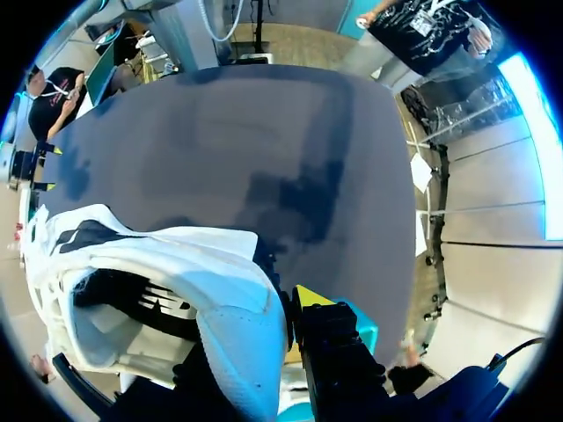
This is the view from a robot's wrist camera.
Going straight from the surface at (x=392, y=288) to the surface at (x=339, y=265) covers 0.192 m.
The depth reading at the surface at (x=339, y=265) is 0.400 m.
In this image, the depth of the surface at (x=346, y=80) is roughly 0.434 m.
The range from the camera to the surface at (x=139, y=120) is 0.373 m.
